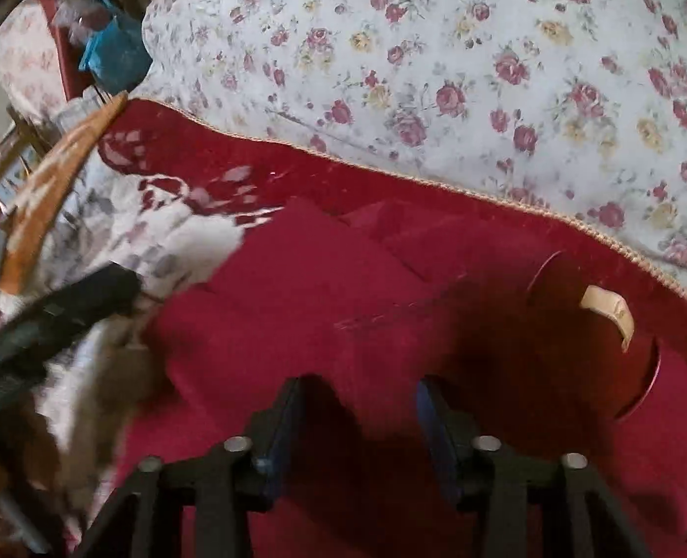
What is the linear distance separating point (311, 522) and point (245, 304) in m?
0.104

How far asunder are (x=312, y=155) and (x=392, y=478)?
30.0 centimetres

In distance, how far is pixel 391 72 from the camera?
0.714ft

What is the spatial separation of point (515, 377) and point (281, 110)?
0.335 meters

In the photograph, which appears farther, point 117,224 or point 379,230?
point 117,224

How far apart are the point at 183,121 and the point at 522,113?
0.435m

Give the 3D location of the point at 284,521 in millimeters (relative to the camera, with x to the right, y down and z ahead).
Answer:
(-23, 90, 86)

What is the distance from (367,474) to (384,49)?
30.2 centimetres

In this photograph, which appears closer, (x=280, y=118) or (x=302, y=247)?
(x=302, y=247)

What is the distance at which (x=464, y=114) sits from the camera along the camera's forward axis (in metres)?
0.202

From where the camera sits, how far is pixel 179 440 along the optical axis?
11.2 centimetres

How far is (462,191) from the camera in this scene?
0.777 feet

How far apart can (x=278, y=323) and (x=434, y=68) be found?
0.227 m

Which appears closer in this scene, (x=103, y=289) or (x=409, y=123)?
(x=103, y=289)

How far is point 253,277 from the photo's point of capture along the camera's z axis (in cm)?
15.7

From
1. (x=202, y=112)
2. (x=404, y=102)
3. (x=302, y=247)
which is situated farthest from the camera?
(x=202, y=112)

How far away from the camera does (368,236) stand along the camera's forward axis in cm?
16.9

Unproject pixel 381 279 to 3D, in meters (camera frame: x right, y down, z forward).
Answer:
(0.018, 0.000, 0.147)

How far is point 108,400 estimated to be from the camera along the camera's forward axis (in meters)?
0.148

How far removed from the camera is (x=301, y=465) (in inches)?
3.90

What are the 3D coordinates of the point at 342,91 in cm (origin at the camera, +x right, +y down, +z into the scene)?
(-0.3, -18.1, 25.3)

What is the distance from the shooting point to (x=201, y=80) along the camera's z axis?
35.3 centimetres

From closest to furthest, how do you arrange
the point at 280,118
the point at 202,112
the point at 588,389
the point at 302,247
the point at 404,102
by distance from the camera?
the point at 588,389 < the point at 302,247 < the point at 404,102 < the point at 280,118 < the point at 202,112
